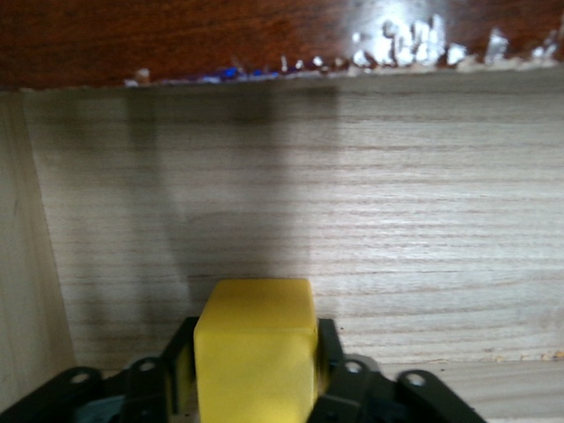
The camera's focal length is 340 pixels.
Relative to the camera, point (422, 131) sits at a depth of 16 cm.
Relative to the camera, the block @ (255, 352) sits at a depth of 13 cm.
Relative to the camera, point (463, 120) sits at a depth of 16 cm.
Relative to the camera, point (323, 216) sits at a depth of 17 cm.
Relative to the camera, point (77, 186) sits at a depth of 17 cm.
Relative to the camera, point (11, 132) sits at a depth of 15 cm.
